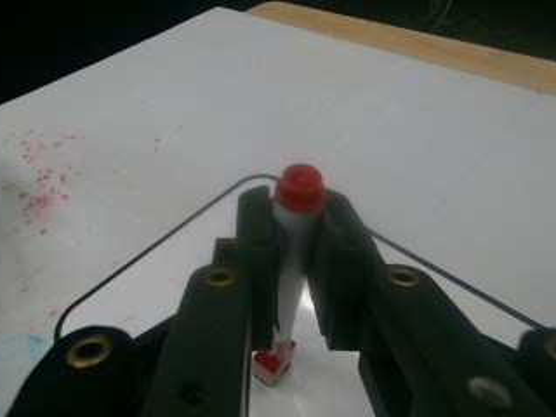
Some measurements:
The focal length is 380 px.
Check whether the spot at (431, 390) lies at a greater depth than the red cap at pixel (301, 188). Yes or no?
No.
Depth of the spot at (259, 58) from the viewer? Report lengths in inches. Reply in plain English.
From where the picture was taken, the spot at (259, 58) is about 15.3 in away.
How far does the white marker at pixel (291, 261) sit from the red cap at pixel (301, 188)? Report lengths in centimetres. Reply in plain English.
The white marker at pixel (291, 261) lies at a distance from the red cap at pixel (301, 188) of about 2.0 cm.
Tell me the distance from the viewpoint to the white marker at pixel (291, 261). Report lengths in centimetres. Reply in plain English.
In this image, the depth of the white marker at pixel (291, 261) is roughly 9.6 cm.
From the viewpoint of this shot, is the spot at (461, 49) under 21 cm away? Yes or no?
No.
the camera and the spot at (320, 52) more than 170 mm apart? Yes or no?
Yes.
